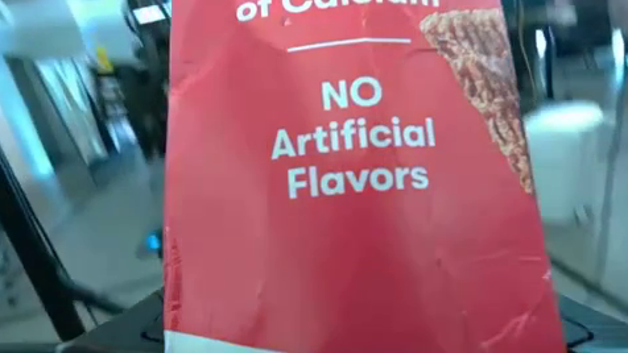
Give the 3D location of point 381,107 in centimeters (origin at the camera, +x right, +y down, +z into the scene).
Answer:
(1.0, -1.0, 6.4)

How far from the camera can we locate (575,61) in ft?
13.603

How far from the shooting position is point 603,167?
2.706 meters

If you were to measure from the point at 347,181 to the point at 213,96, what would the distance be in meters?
0.026

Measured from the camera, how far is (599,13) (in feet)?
12.941

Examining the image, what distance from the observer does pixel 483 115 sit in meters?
0.066

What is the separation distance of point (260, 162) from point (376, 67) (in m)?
0.023

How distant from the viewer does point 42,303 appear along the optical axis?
2.392 feet

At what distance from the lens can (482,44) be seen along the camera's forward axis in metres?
0.069

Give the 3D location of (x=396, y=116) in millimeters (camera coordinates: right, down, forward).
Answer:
(12, -9, 64)

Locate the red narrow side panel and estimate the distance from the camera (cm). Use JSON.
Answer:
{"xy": [363, 206], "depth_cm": 6.0}

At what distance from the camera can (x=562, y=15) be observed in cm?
410.2

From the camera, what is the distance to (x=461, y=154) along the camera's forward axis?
0.209ft

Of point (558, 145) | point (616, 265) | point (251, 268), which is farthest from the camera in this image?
point (558, 145)

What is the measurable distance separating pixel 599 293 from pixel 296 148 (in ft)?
7.599

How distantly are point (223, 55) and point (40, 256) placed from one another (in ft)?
2.633

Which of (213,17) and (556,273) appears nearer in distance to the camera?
(213,17)

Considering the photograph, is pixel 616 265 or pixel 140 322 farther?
pixel 616 265
